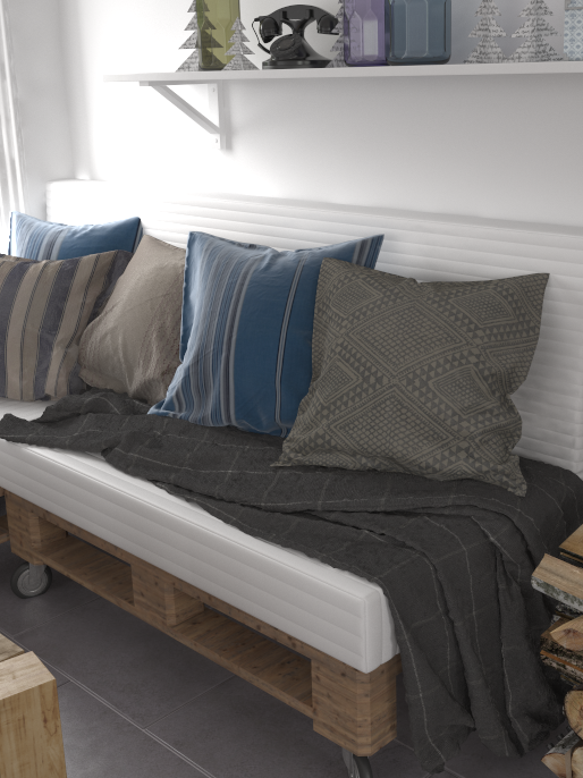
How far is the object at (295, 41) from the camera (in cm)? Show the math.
Edge pixels: (253, 21), (338, 21)
True size ≈ 20.0 cm
Size in the image = 338 - 253 = 85 px
Focal length ≈ 1010 px
Depth = focal length · true size / size in the image = 1010 · 20.0 / 85 = 237.6 cm
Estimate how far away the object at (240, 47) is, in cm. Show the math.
Edge pixels: (238, 17), (254, 69)
True size ≈ 13.1 cm
Size in the image = √((254 - 238)² + (69 - 17)²) = 54 px
Depth = focal length · true size / size in the image = 1010 · 13.1 / 54 = 245.0 cm
